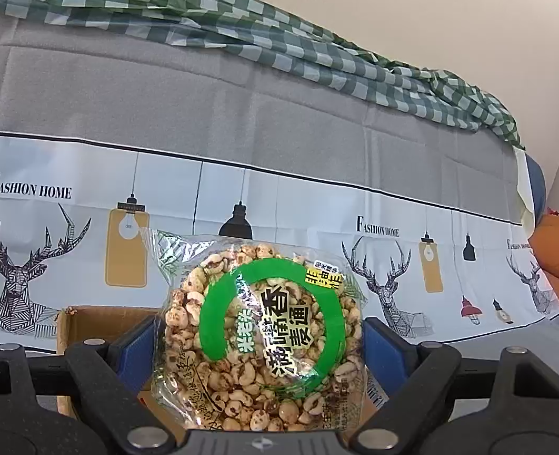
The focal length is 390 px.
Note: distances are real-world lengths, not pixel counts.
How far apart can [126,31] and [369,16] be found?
0.61 metres

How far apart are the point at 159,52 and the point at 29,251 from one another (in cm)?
34.2

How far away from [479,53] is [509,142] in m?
0.30

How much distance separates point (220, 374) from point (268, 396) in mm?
18

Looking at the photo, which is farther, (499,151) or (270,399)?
(499,151)

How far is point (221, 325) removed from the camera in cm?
13.2

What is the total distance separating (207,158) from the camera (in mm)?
590

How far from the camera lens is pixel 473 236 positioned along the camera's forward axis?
0.94 metres

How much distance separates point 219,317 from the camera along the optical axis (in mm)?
133

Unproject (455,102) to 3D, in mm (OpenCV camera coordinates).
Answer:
(460, -326, 913)

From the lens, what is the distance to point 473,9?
38.68 inches

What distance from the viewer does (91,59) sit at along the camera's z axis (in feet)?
1.57

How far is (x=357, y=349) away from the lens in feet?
0.45

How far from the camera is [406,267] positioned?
78.0cm

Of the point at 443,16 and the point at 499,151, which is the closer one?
the point at 443,16

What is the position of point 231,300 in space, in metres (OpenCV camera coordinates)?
(-0.017, 0.025, 0.135)

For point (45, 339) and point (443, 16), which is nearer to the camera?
point (45, 339)
